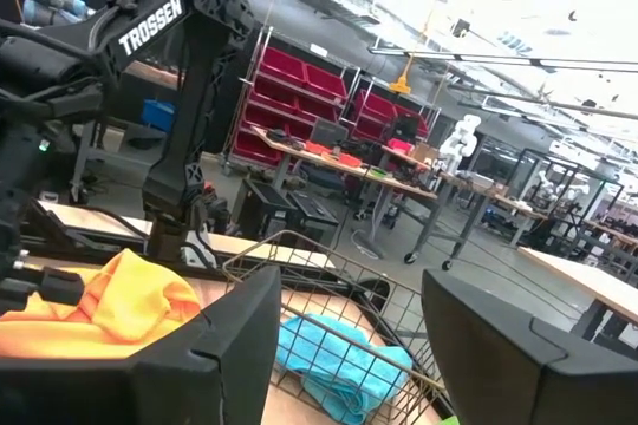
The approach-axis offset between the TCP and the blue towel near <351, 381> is 26 cm.
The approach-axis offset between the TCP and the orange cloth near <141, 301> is 30 cm.
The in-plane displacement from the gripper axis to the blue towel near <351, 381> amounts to 3 cm right and 30 cm down.
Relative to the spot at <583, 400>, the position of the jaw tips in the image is higher.
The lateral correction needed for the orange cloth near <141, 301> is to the left.
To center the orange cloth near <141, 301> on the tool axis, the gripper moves 22 cm left and 20 cm down.
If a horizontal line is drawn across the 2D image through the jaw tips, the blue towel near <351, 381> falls below it.
